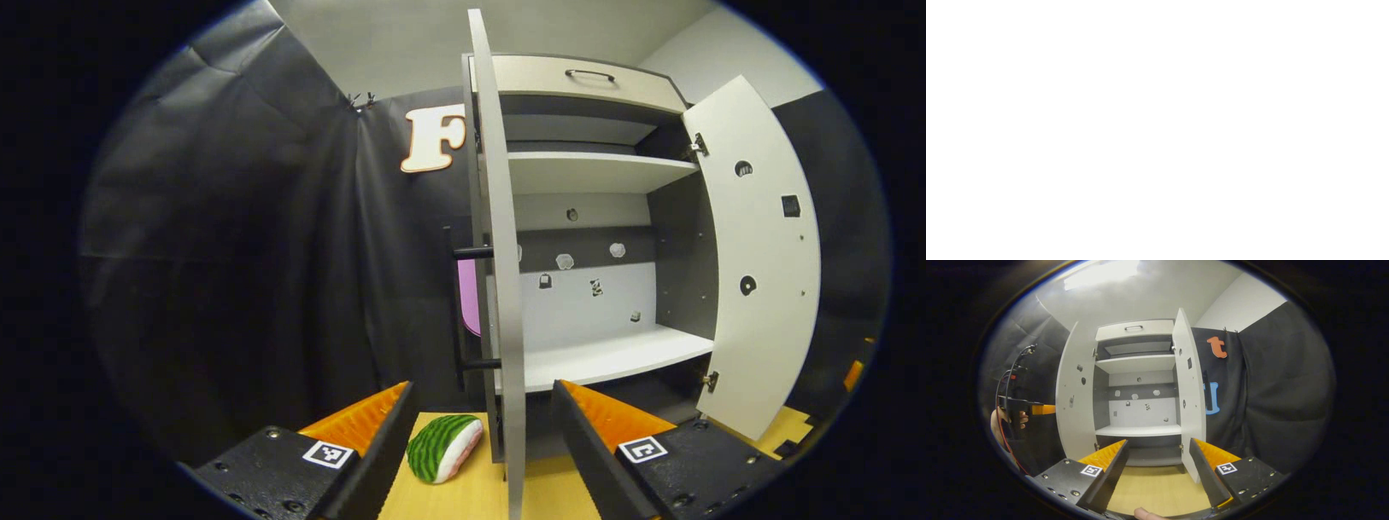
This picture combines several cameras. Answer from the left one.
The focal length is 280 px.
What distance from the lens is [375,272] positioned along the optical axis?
0.584 m

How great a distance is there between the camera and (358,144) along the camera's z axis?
605 millimetres

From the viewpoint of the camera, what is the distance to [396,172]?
1.921ft

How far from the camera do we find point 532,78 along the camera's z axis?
0.627 ft

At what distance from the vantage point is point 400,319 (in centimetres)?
58.8

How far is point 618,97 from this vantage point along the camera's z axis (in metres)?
0.193

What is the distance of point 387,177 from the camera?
587 millimetres

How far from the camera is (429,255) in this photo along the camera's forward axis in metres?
0.587

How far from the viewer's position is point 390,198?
58.8cm
